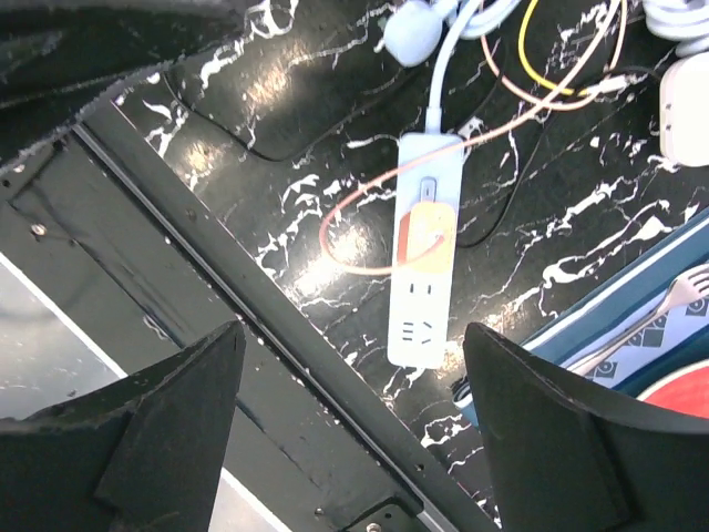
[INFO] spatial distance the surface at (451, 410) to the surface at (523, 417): 12 inches
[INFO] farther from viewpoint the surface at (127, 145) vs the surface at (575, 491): the surface at (127, 145)
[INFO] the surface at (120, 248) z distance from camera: 14 inches
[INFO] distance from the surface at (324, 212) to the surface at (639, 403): 11 inches
